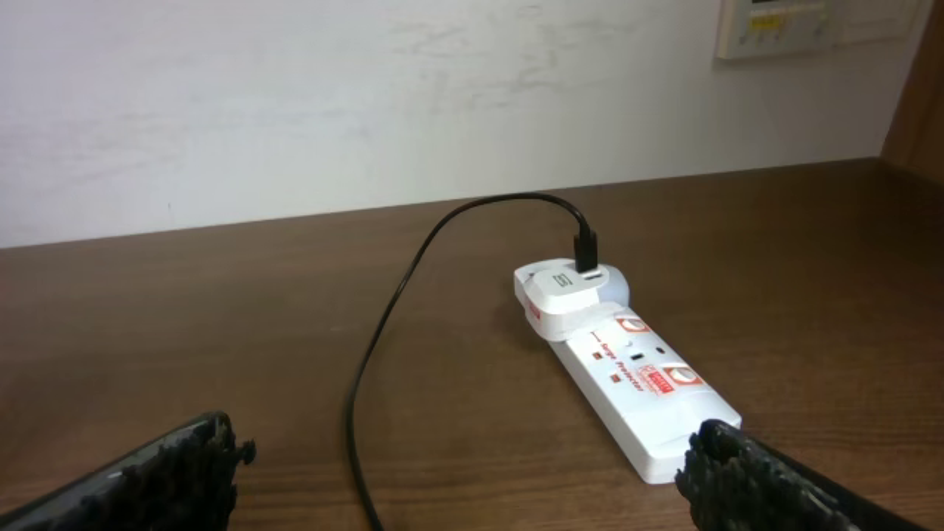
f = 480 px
Gripper aimed at the white adapter at x=568, y=288, within 4cm? nope
Need depth of the white adapter at x=568, y=288 from the camera. (Unit: cm) Just the number. 32.7
The socket at x=643, y=387 right of the gripper? yep
In the approach direction, what's the distance between the fingertips and the socket at x=643, y=387 in cm? Just the number. 15.9
